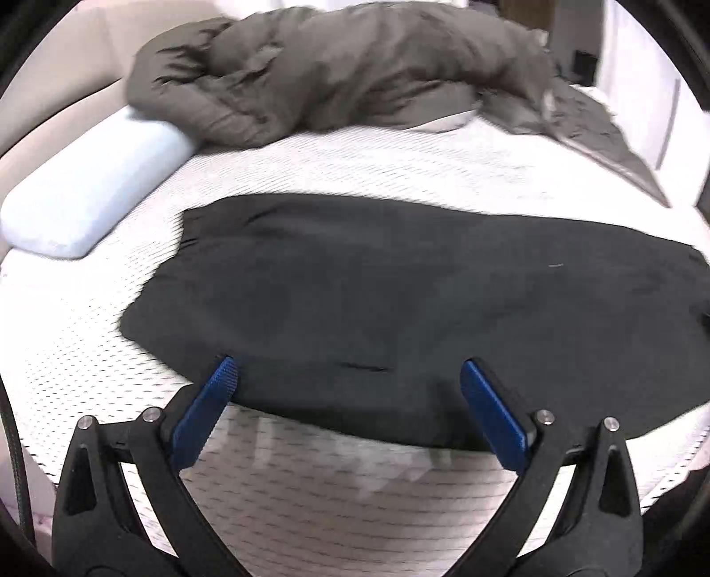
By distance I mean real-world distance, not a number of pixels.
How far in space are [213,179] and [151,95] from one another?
252mm

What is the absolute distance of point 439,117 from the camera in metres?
0.489

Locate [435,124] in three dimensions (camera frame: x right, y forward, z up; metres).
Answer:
(0.184, 0.491, 0.354)

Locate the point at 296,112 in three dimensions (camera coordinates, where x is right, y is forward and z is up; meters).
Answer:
(-0.099, 0.431, 0.332)

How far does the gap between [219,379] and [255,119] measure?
50.2 centimetres

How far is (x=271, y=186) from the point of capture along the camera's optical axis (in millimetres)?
356

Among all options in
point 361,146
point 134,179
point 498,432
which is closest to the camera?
point 498,432

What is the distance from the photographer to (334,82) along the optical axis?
15.05 inches

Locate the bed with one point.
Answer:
[337, 187]

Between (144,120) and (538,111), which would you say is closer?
(144,120)

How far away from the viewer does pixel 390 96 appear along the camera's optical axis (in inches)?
17.71

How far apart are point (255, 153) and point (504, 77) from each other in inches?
27.60

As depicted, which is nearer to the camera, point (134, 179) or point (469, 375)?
point (469, 375)

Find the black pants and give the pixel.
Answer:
[399, 302]

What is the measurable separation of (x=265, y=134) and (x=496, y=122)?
0.554 meters

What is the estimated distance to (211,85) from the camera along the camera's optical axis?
38.6 centimetres

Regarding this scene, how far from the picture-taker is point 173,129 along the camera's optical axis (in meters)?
0.372

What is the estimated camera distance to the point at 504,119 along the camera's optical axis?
0.533m

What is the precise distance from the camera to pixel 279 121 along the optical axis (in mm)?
439
